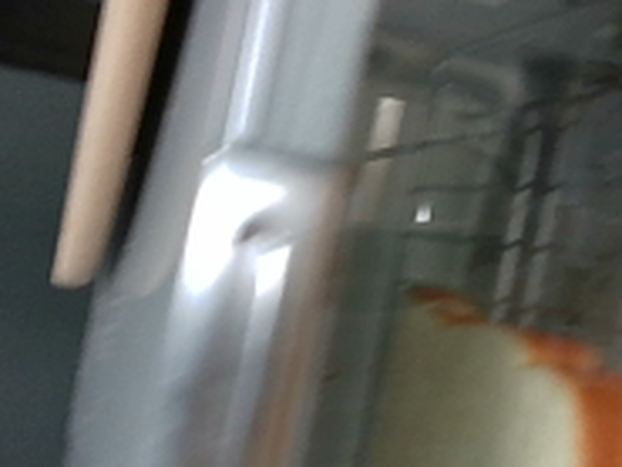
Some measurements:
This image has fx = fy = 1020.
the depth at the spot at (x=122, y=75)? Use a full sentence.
The estimated depth of the spot at (x=122, y=75) from the camera is 258 millimetres.
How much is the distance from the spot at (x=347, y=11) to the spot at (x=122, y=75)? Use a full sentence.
Taking depth into account, the spot at (x=347, y=11) and the spot at (x=122, y=75) are 79 millimetres apart.
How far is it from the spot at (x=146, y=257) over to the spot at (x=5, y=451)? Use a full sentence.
The straight-line distance between the spot at (x=146, y=257) and the spot at (x=5, y=451) is 305 millimetres.
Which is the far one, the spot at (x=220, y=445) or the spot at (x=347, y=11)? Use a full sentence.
Of the spot at (x=220, y=445) and the spot at (x=347, y=11), the camera is farther from the spot at (x=347, y=11).
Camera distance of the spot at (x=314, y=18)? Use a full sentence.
The camera is separated from the spot at (x=314, y=18) by 199 millimetres.
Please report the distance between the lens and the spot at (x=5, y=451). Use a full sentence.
The z-distance from the camera to the spot at (x=5, y=451) is 508 millimetres.
